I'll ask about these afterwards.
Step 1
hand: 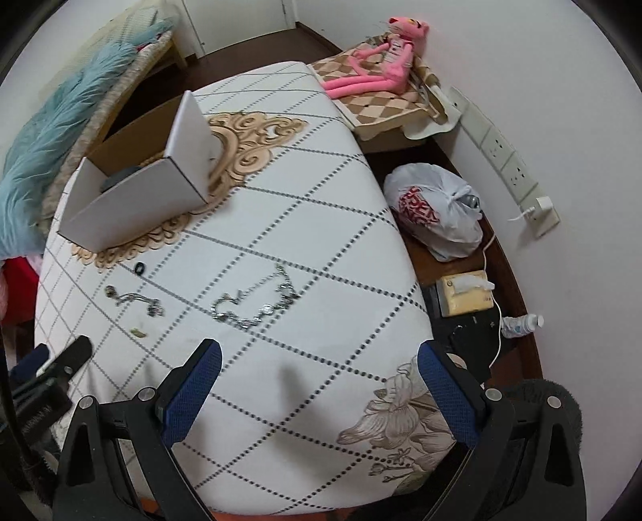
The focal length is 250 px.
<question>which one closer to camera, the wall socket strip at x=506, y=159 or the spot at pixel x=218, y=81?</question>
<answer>the spot at pixel x=218, y=81</answer>
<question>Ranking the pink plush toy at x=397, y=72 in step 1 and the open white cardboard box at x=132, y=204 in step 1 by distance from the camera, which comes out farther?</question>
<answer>the pink plush toy</answer>
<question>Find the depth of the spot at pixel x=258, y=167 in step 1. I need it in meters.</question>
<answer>around 0.219 m</answer>
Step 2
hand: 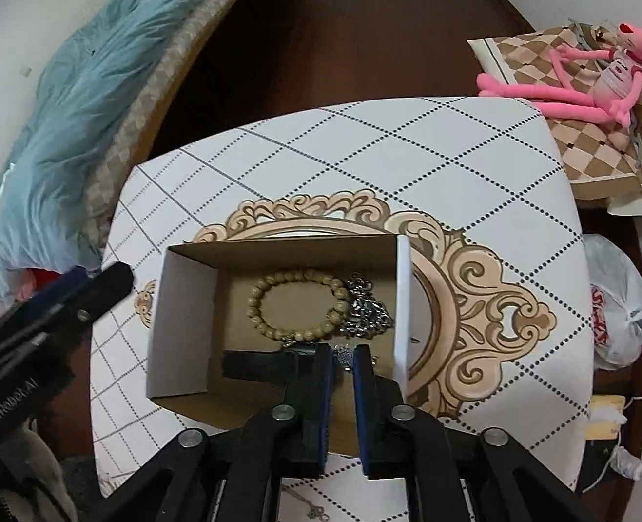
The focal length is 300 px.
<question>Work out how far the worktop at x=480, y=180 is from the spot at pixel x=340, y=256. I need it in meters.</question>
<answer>around 0.135 m</answer>
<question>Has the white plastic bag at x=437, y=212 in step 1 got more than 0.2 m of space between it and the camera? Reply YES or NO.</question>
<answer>YES</answer>
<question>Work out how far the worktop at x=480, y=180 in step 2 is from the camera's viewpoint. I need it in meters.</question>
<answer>around 0.216 m</answer>
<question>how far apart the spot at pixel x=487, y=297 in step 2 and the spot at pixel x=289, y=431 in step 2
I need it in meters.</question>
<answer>around 0.178 m</answer>
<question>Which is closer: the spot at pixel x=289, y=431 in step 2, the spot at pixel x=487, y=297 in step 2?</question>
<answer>the spot at pixel x=289, y=431 in step 2</answer>
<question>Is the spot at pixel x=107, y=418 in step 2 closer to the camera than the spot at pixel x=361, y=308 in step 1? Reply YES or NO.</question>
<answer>NO</answer>
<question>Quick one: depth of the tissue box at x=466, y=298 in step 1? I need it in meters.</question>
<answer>around 0.499 m</answer>
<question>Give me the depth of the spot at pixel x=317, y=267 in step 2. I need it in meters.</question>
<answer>around 0.228 m</answer>
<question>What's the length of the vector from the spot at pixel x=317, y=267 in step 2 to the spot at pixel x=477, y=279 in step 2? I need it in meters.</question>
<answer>around 0.120 m</answer>
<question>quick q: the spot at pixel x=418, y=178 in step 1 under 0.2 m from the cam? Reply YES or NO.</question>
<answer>NO</answer>
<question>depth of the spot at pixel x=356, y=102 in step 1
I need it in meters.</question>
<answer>around 0.572 m</answer>
